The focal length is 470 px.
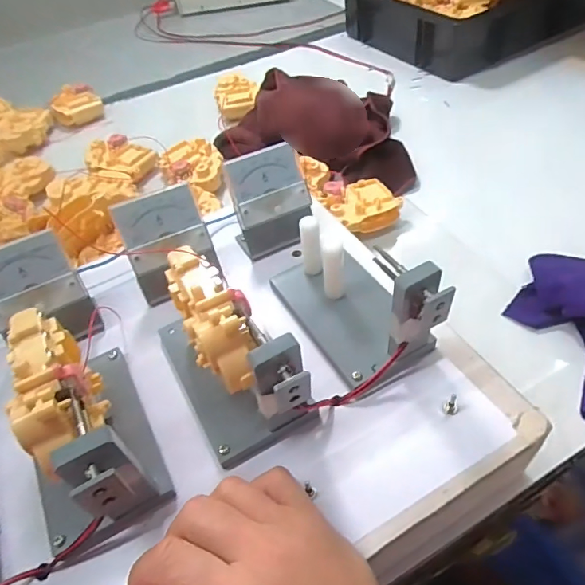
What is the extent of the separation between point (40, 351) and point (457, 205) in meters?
0.450

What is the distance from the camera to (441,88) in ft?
2.318

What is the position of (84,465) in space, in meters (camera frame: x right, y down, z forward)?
(-0.094, 0.078, 0.213)

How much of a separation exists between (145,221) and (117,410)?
0.139 metres

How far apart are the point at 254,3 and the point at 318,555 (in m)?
1.116

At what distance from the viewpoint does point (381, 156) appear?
0.575 meters

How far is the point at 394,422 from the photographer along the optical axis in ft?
0.984

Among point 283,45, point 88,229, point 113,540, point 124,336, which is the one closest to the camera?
point 113,540

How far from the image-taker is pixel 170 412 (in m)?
0.312

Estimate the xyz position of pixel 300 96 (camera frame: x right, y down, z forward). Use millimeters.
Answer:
(9, -242, 581)

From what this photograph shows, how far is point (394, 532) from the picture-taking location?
25.5cm

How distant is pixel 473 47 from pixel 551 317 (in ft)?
1.596

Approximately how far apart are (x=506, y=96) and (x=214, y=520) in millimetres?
670

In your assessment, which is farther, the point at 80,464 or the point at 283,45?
the point at 283,45

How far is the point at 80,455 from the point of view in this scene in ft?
0.689

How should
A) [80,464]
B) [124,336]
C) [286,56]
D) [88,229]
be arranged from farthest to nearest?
[286,56] → [88,229] → [124,336] → [80,464]

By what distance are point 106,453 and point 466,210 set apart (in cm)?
45.7

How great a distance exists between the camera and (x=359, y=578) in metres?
0.228

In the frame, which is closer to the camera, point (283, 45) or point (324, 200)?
point (324, 200)

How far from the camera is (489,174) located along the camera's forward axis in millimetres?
559

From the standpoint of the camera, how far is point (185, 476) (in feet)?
0.929

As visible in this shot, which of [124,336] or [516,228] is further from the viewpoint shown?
[516,228]

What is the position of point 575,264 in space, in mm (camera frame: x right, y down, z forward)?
(248, -25, 412)
